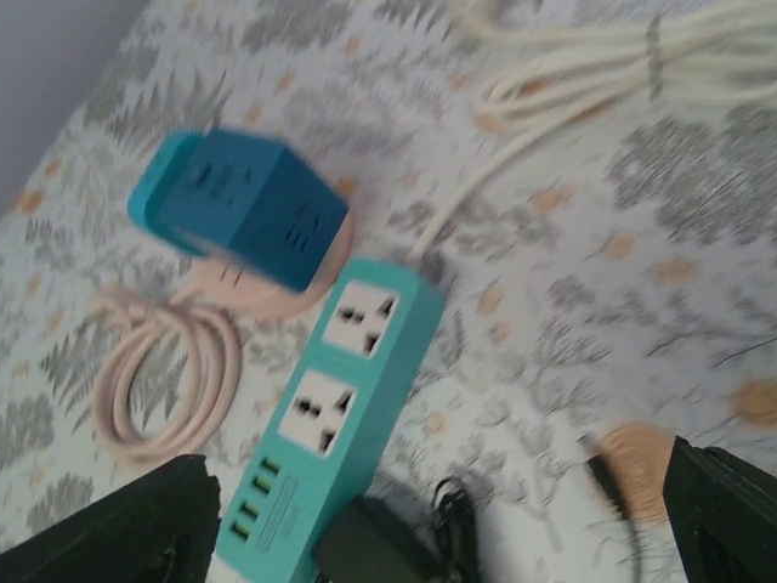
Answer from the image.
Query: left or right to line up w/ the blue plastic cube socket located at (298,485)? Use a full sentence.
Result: In the photo, the blue plastic cube socket located at (298,485) is found to the left of the gripper.
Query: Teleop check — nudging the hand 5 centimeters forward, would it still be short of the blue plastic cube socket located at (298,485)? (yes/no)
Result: yes
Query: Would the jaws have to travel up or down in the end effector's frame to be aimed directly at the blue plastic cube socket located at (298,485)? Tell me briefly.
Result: Go down.
